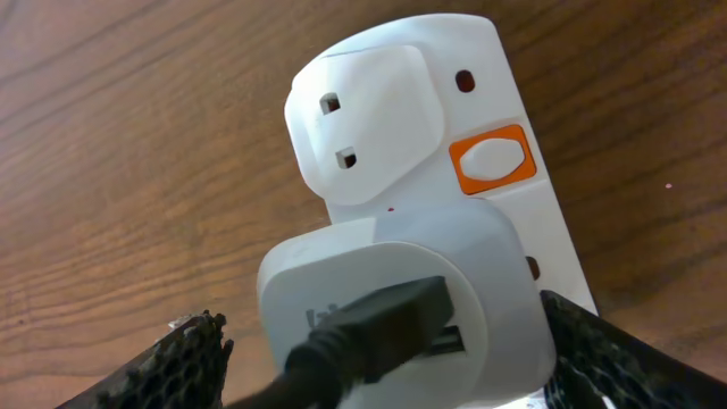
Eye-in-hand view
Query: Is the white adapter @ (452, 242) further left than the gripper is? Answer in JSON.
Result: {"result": false}
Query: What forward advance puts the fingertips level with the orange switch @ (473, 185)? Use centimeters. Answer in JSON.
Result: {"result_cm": 2.4}
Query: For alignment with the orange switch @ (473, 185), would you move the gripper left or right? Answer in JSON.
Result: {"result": "right"}
